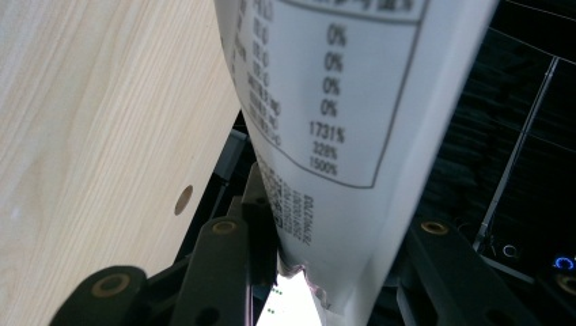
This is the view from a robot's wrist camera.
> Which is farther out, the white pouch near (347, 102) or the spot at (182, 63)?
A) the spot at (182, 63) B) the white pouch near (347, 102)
A
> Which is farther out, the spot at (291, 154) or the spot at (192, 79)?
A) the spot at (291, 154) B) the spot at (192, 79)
B
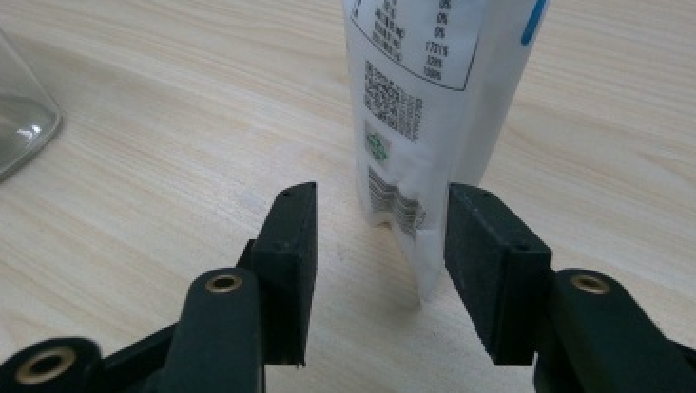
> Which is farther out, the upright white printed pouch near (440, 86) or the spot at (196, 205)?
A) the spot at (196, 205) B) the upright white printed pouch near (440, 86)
A
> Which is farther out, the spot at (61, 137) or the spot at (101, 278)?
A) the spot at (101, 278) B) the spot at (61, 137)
B
